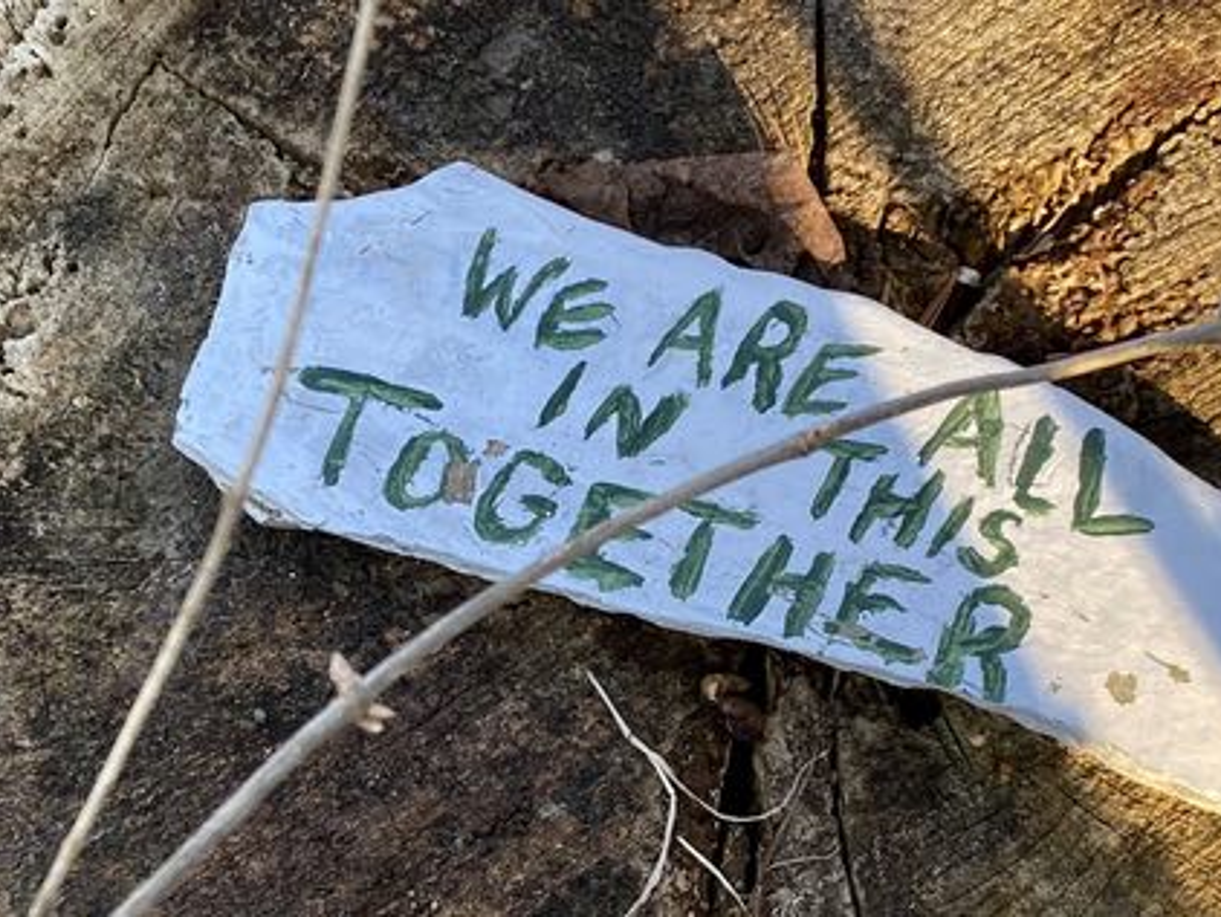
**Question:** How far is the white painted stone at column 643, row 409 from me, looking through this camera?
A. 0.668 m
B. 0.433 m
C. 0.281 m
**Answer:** B.

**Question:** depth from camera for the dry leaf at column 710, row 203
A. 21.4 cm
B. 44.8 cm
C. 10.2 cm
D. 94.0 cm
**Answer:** B.

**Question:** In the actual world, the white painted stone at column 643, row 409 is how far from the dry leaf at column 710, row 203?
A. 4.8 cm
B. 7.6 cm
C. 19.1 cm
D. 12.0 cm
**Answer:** A.

